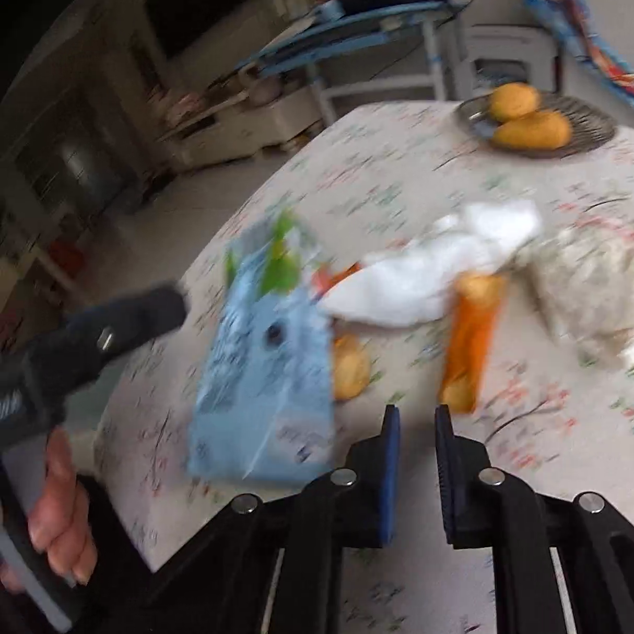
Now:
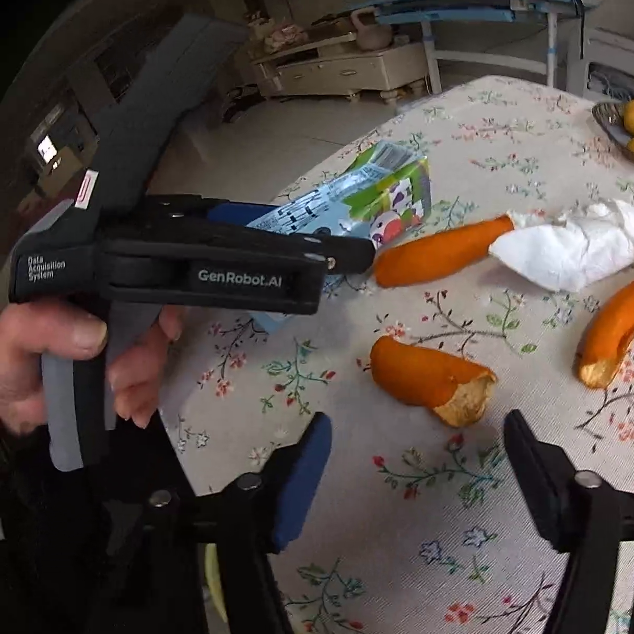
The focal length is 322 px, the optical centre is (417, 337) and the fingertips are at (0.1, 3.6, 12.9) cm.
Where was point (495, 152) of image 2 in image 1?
[354, 192]
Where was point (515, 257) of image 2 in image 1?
[353, 304]
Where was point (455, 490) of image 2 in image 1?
[350, 554]
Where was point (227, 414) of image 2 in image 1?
[165, 511]
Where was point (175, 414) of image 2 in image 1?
[130, 519]
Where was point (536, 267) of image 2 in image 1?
[378, 308]
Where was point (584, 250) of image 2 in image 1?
[430, 274]
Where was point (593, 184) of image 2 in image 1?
[457, 193]
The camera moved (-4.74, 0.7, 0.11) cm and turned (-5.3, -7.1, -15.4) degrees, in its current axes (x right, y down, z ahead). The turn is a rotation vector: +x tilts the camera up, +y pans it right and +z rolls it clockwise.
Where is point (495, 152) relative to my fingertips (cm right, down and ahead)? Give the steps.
In image 1: (354, 192)
Lens distortion: too large to triangulate
Depth ≈ 21.7 cm
Right of the camera ≈ 6.1 cm
Down from the camera ≈ -14.6 cm
From the fingertips = (right, down, depth) - fingertips = (6.1, -14.6, 21.7) - (0.1, 3.6, 12.9) = (6.0, -18.2, 8.8) cm
Between the fingers? no
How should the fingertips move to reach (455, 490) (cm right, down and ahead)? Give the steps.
In image 1: (350, 554)
Lens distortion: too large to triangulate
Depth ≈ 11.5 cm
Right of the camera ≈ 1.4 cm
Down from the camera ≈ 5.9 cm
From the fingertips = (right, down, depth) - fingertips = (1.4, 5.9, 11.5) - (0.1, 3.6, 12.9) = (1.3, 2.3, -1.4) cm
Between the fingers? no
